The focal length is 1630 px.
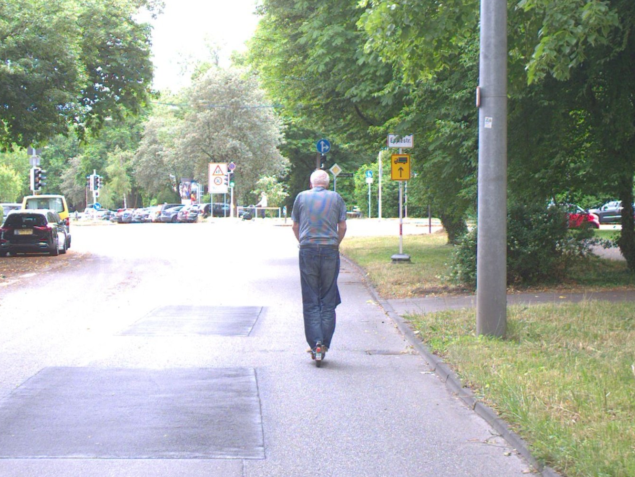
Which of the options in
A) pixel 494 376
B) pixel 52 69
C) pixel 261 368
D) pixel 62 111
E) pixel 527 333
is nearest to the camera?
pixel 494 376

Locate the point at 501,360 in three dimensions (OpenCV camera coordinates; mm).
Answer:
(1631, 1074, 14546)

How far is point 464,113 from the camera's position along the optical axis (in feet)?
103

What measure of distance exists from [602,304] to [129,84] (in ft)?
90.1

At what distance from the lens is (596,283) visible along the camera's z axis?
1096 inches

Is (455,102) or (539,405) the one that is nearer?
(539,405)

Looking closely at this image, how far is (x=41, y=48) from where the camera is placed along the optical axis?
3793 centimetres

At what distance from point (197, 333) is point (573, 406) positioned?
29.7 ft

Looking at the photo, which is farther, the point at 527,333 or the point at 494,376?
the point at 527,333

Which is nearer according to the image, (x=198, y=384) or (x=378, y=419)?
(x=378, y=419)

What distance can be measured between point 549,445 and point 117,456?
2.62 m

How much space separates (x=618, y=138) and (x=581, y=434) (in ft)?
59.9

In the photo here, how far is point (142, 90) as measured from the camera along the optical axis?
162ft

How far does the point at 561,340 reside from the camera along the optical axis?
1675cm

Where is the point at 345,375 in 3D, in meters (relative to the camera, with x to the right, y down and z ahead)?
(0.26, 1.26, 15.27)

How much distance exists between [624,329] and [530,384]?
6.02 meters

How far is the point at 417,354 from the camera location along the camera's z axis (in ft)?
57.7

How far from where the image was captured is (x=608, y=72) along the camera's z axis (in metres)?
27.0

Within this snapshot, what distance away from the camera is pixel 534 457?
9927 mm

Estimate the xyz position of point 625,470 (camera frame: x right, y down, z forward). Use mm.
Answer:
(1573, 1175, 8419)

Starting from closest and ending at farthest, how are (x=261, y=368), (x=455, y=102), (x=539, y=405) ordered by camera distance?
(x=539, y=405)
(x=261, y=368)
(x=455, y=102)

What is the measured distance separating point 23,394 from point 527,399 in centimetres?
431

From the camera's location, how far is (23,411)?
39.6 ft
